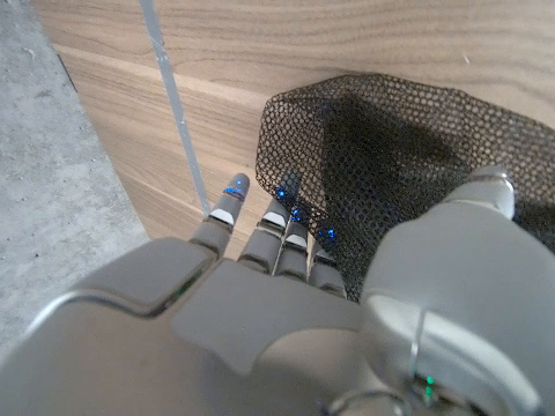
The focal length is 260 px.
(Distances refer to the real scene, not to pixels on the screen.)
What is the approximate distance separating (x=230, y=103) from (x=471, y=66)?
0.187m

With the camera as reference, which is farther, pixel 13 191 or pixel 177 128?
pixel 13 191

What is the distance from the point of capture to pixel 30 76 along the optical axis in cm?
36.7

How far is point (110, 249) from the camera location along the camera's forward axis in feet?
1.715

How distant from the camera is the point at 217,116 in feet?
0.865

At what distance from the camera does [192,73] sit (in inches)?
9.97

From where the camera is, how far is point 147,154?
0.384 metres

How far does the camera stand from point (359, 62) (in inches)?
6.34

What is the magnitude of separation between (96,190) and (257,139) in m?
0.359

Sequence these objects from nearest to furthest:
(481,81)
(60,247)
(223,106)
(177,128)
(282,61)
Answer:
(481,81)
(282,61)
(223,106)
(177,128)
(60,247)

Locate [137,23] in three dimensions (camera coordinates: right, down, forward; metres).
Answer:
(-0.128, -0.159, 0.261)

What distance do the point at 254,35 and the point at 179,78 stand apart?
0.105 meters

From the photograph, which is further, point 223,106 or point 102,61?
point 102,61

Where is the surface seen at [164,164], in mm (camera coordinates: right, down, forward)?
(-151, -54, 373)

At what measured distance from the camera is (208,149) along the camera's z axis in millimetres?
301

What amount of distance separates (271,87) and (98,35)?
0.726 feet

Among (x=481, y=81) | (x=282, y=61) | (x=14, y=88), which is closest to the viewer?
(x=481, y=81)

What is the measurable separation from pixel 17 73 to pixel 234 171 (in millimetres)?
297

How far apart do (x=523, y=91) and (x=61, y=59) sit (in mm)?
492

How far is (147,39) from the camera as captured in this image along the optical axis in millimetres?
265

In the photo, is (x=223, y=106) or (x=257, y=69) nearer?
(x=257, y=69)

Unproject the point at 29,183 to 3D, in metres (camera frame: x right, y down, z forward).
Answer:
(-0.340, -0.031, 0.399)

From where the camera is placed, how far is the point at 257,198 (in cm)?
29.9
